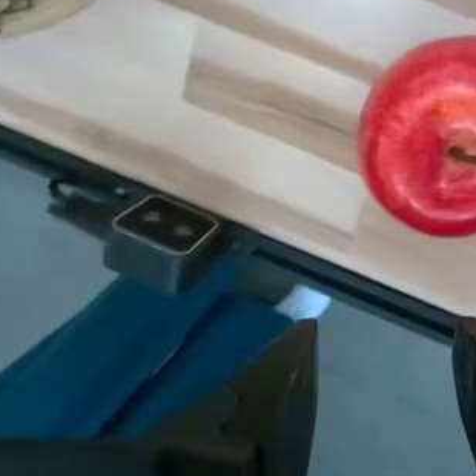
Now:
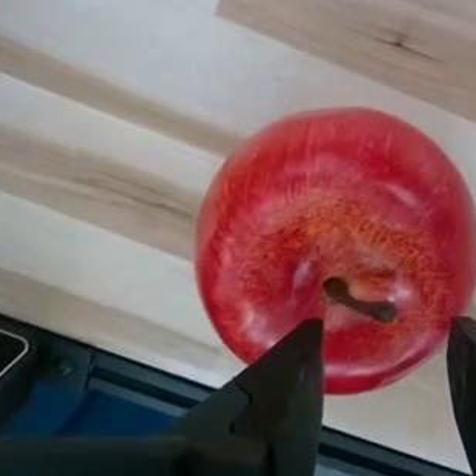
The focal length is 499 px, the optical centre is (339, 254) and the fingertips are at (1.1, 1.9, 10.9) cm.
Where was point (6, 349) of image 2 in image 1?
[205, 223]
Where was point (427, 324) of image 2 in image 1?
out of view
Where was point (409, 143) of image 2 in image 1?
out of view
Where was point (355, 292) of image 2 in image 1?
[470, 153]
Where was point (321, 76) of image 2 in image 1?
[442, 19]
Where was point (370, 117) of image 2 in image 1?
out of view
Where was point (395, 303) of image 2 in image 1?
out of view
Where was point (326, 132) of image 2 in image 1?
[455, 48]
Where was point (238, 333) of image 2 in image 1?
[390, 183]
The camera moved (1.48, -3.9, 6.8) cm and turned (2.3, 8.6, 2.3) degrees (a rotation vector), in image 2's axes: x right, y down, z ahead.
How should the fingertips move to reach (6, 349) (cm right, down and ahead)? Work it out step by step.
Same point in image 1: (205, 223)
Lens distortion: small
With the camera's turn undone = (205, 223) rotated by (-2.3, -8.6, -2.3) degrees = (120, 249)
Shift in x = 120 − 6 = 114 px
Pixels from centre = 120 − 339 = -219 px
Depth = (focal length × move right − pixels from centre × move ahead) ÷ shift = (499 × 1.48 − (-219) × 6.8) ÷ 114 = (738.52 − (-1489.2)) ÷ 114 = 2227.72 ÷ 114 = 19.5 cm
Right of the camera = (x − centre x) × depth ÷ focal length = (6 − 339) × 19.5 ÷ 499 = -13.0 cm
Down from the camera = (y − centre y) × depth ÷ focal length = (349 − 254) × 19.5 ÷ 499 = 3.7 cm
From the fingertips = (right, down, depth) − fingertips = (-13.0, 3.7, 19.5) − (1.1, 1.9, 10.9) = (-14.1, 1.8, 8.6) cm
Is that point where the fingertips would close? no
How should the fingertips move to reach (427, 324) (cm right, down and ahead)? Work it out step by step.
Same point in image 1: out of view, so can't triangulate
Estimated depth ≈ 12.0 cm
Right of the camera = (x − centre x) × depth ÷ focal length = (427 − 339) × 12.0 ÷ 499 = 2.1 cm
Down from the camera = (y − centre y) × depth ÷ focal length = (324 − 254) × 12.0 ÷ 499 = 1.7 cm
From the fingertips = (right, down, depth) − fingertips = (2.1, 1.7, 12.0) − (1.1, 1.9, 10.9) = (1.0, -0.2, 1.1) cm
Is that point where the fingertips would close? maybe
